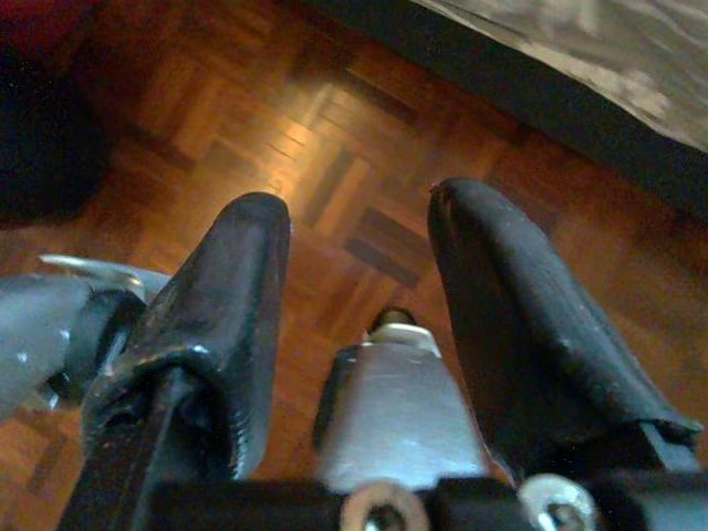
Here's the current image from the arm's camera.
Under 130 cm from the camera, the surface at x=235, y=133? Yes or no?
Yes

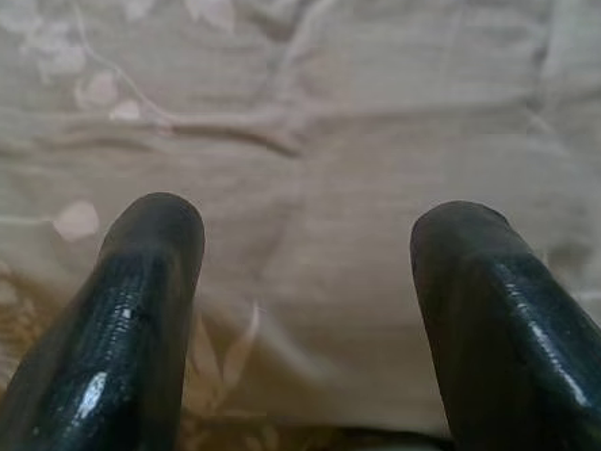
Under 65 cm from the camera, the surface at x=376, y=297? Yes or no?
Yes

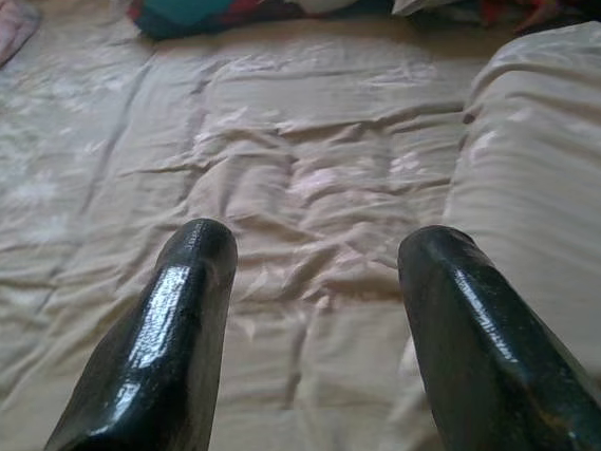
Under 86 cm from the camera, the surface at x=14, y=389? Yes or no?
Yes

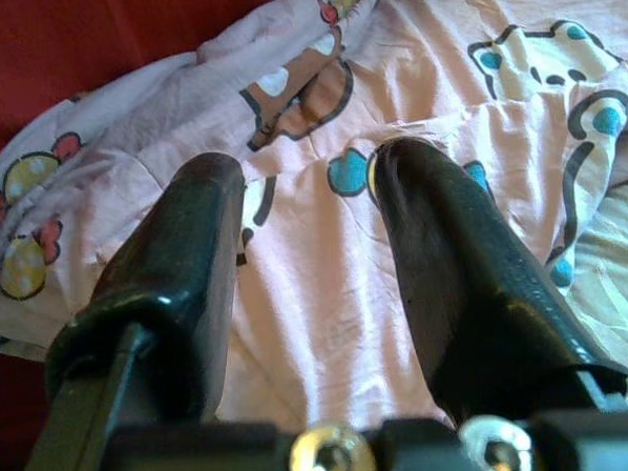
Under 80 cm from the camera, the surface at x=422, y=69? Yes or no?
Yes

